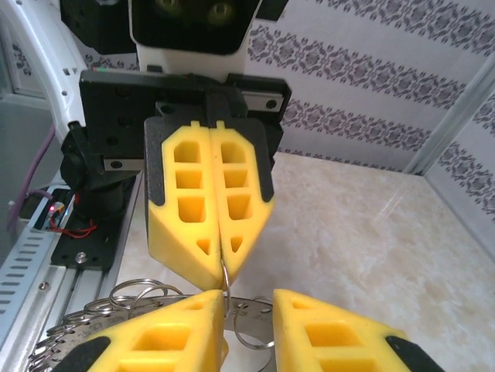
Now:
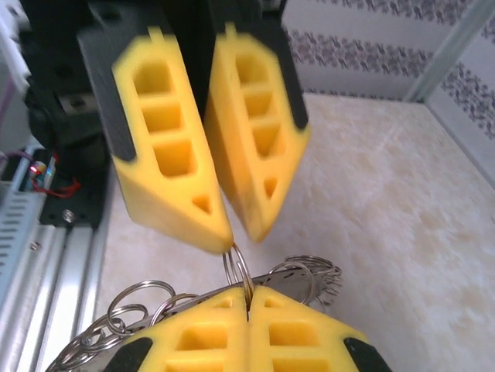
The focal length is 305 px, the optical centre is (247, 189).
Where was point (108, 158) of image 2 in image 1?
[127, 204]
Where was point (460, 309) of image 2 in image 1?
out of view
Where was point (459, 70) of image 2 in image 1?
[455, 149]
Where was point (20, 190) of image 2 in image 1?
[37, 228]
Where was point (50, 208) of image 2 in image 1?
[64, 249]
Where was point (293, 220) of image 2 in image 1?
[300, 280]
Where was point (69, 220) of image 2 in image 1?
[81, 262]
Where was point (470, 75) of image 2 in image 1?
[465, 154]
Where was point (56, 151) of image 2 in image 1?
[79, 193]
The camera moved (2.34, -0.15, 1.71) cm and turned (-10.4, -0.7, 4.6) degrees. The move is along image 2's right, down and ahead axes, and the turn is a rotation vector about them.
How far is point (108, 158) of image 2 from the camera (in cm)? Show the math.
Match in image 1: (127, 204)
Lens distortion: small
Without the rotation = (127, 204) rotated by (10.4, 0.7, -4.6) degrees = (130, 158)
Parallax in x = 130 - 108 = 22 px
Pixels from centre = 130 - 247 = -117 px
Depth = (focal length · move right - pixels from centre · move ahead) / parallax = (305 · 2.34 - (-117) · 1.71) / 22 = (713.7 - (-200.07)) / 22 = 913.77 / 22 = 41.5 cm
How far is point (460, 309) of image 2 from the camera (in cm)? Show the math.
Match in image 1: out of view, so can't triangulate
Estimated depth ≈ 41.3 cm
